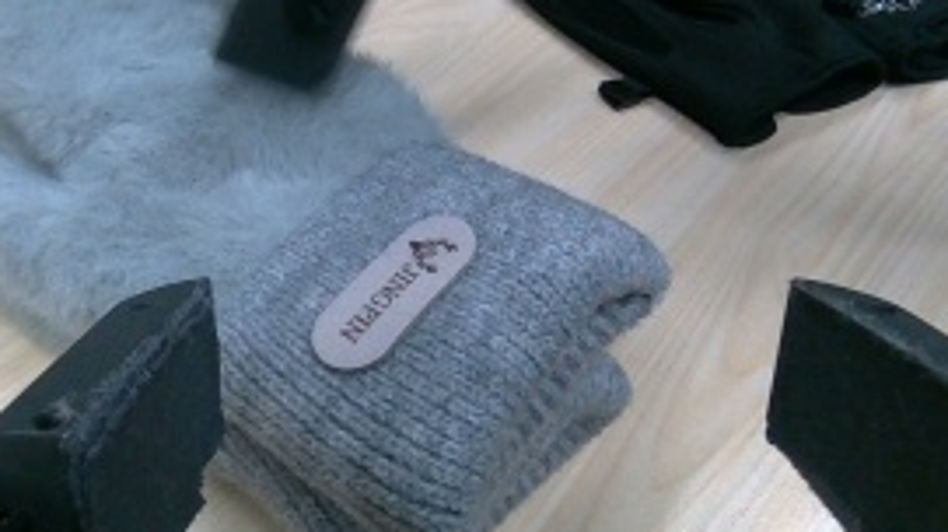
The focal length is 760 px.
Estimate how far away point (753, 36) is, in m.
0.297
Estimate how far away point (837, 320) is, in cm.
8.6
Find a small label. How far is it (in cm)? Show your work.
Position in the image: (390, 292)
Endpoints: (328, 362), (460, 217)
Size in the image = sqrt((460 - 328)**2 + (362 - 217)**2) = 196 px
Actual size ~ 3.8 cm
Distance = focal length * actual size / size in the image = 760 * 3.8 / 196 = 14.7 cm
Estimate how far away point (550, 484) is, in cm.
18.6
